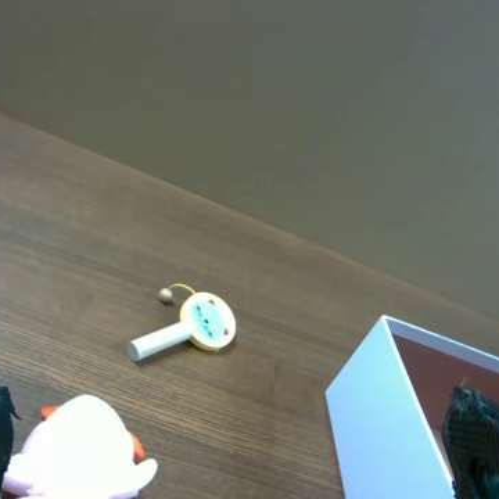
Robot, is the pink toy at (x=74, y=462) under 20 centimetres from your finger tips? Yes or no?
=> yes
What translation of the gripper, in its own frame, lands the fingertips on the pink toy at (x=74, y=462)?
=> 7.2 centimetres left, 10.7 centimetres down, 7.2 centimetres forward
